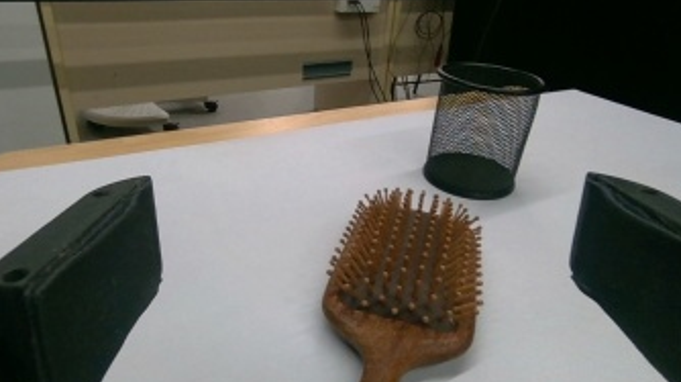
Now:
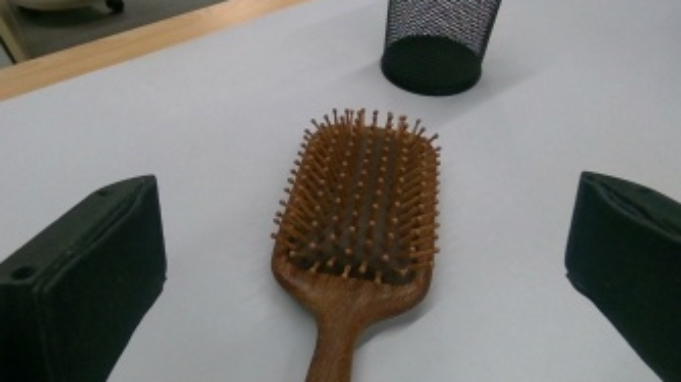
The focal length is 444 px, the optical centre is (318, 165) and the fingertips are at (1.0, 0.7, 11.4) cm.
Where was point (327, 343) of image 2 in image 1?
[374, 371]
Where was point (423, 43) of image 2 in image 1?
[461, 158]
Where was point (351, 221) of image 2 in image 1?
[400, 272]
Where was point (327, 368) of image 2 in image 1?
out of view
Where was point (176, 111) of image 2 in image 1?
[237, 183]
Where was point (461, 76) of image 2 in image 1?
[498, 185]
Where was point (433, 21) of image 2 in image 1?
[472, 137]
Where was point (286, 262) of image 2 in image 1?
[337, 301]
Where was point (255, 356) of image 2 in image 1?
out of view
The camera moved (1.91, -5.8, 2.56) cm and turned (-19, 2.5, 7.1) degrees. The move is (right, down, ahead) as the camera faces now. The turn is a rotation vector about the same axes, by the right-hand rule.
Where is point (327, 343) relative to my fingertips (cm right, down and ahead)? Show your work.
Match in image 1: (374, 371)
Lens distortion: small
Corrected for the turn = (374, 371) rotated by (19, -2.5, -7.1) degrees = (364, 204)
Shift in y = 204 - 343 = -139 px
Pixels from centre = 204 - 165 = 39 px
Depth = (focal length * move down - pixels from centre * move ahead) / shift = (444 * (-5.8) - 39 * 2.56) / (-139) = (-2575.2 - 99.84) / (-139) = -2675.04 / (-139) = 19.2 cm
Right of the camera = (x - centre x) * depth / focal length = (327 - 318) * 19.2 / 444 = 0.4 cm
Down from the camera = (y - centre y) * depth / focal length = (343 - 165) * 19.2 / 444 = 7.7 cm
Offset = (right, down, depth) - fingertips = (0.4, 7.7, 19.2) - (1.0, 0.7, 11.4) = (-0.6, 7.0, 7.8) cm
If I closed now, would that point be between the fingertips? no
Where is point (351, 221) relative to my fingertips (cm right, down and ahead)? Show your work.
Match in image 1: (400, 272)
Lens distortion: small
Corrected for the turn = (400, 272) rotated by (19, -2.5, -7.1) degrees = (382, 113)
Shift in y = 113 - 221 = -108 px
Pixels from centre = 113 - 165 = -52 px
Depth = (focal length * move down - pixels from centre * move ahead) / shift = (444 * (-5.8) - (-52) * 2.56) / (-108) = (-2575.2 - (-133.12)) / (-108) = -2442.08 / (-108) = 22.6 cm
Right of the camera = (x - centre x) * depth / focal length = (351 - 318) * 22.6 / 444 = 1.7 cm
Down from the camera = (y - centre y) * depth / focal length = (221 - 165) * 22.6 / 444 = 2.9 cm
Offset = (right, down, depth) - fingertips = (1.7, 2.9, 22.6) - (1.0, 0.7, 11.4) = (0.7, 2.2, 11.2) cm
If I closed now, would that point be between the fingertips? no
